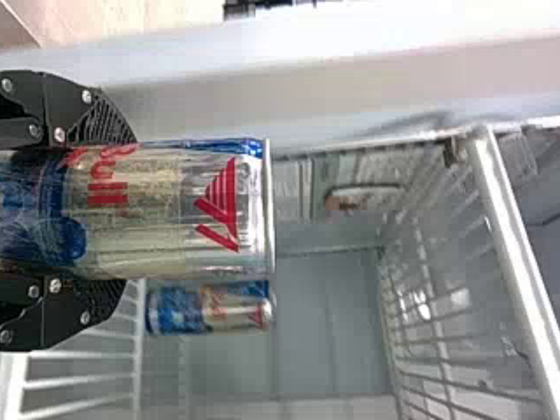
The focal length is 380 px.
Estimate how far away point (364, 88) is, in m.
0.216
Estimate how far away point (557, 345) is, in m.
0.180
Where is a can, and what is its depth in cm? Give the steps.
Location: (228, 307)
Edges: (146, 313), (274, 304)
Apparent span = sqrt((274 - 146)^2 + (313 - 304)^2) = 128 px
Real span ≈ 12.8 cm
Distance from the camera = focal length * real span / apparent span = 380 * 12.8 / 128 = 38.0 cm
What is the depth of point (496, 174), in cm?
21.4
